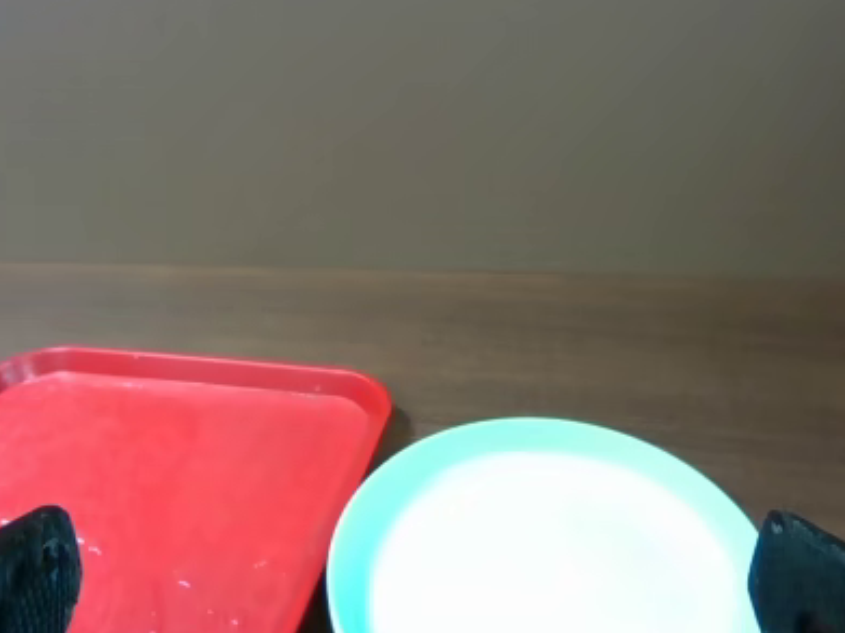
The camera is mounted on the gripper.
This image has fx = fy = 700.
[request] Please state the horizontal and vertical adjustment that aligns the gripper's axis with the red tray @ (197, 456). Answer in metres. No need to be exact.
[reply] To line the gripper up with the red tray @ (197, 456) in its own frame, it should move 0.13 m left and 0.19 m down.
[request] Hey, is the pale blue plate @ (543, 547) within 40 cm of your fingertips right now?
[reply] Yes.
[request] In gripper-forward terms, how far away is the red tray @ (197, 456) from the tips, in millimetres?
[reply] It's 256 mm.
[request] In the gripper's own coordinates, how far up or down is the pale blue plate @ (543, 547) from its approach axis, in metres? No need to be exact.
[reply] For the arm to point straight at the pale blue plate @ (543, 547), its up/down shift in the end effector's frame is 0.17 m down.
